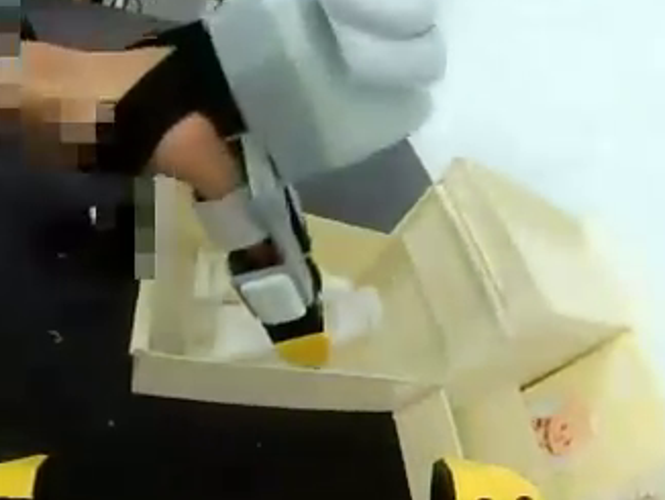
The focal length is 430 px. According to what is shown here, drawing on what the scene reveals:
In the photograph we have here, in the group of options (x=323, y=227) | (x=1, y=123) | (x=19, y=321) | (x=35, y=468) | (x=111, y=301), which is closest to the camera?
(x=35, y=468)

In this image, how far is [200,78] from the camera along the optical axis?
131mm

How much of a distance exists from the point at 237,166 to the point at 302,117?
0.028m

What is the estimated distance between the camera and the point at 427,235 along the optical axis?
12.44 inches

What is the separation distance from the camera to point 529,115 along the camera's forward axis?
1.582 ft

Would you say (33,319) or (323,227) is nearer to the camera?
(33,319)

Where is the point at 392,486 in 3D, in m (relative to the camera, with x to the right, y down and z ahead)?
(0.048, 0.161, 0.264)

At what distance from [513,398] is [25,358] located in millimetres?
326

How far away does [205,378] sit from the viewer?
0.691ft

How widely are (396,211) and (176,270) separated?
300mm

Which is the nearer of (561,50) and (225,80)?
(225,80)

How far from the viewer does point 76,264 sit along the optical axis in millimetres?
244

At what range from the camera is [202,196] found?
144 mm

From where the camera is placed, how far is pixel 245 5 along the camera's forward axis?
0.116m

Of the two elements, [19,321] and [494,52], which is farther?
[494,52]

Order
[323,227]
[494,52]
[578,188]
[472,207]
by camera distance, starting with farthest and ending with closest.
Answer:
[494,52]
[578,188]
[323,227]
[472,207]

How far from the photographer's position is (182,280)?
27.3 centimetres

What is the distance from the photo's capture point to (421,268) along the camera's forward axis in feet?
1.036

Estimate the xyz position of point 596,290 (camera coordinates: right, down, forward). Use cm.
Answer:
(21.5, 2.9, 29.9)

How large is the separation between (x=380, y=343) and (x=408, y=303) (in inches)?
1.70

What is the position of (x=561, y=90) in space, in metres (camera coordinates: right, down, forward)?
(0.282, -0.187, 0.440)

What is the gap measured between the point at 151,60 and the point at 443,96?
56.5 cm

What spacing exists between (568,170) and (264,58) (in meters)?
0.423
